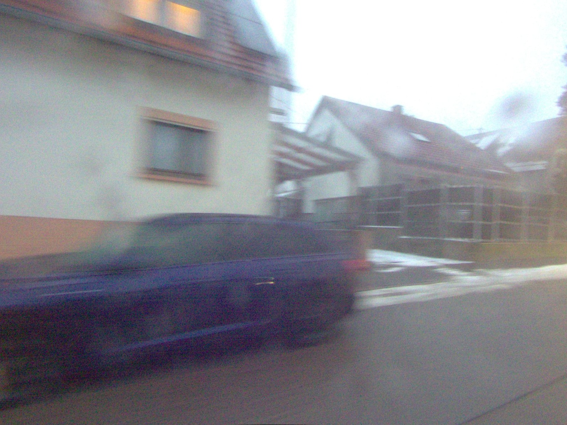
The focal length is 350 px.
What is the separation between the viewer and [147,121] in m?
7.41

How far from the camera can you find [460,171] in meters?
19.4

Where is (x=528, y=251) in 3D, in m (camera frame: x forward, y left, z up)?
(13.04, -9.00, -1.38)

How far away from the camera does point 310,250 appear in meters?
3.91

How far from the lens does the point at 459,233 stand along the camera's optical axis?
471 inches

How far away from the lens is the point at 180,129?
769 centimetres

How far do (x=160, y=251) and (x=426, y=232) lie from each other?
11494mm

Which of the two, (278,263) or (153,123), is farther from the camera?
(153,123)

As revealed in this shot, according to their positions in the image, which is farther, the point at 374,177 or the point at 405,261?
the point at 374,177

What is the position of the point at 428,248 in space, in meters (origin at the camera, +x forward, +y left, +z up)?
(12.36, -5.09, -1.23)

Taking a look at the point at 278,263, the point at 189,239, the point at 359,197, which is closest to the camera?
the point at 189,239

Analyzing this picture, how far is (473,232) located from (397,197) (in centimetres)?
329

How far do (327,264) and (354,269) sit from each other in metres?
0.51

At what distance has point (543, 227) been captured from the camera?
14.0m

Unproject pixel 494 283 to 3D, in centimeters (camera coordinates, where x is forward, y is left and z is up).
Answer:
(793, -472, -154)

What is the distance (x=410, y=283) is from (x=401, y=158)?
37.9ft

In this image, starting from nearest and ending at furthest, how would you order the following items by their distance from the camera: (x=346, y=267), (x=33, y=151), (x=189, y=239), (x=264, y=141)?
1. (x=189, y=239)
2. (x=346, y=267)
3. (x=33, y=151)
4. (x=264, y=141)

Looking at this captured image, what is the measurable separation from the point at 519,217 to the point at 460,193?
2.99 m

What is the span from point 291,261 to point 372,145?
14015mm

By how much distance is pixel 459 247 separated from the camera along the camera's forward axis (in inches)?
463

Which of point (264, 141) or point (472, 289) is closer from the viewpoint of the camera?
point (472, 289)

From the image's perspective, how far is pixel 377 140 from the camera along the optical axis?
17.1 metres

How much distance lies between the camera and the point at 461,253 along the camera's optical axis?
11.7m
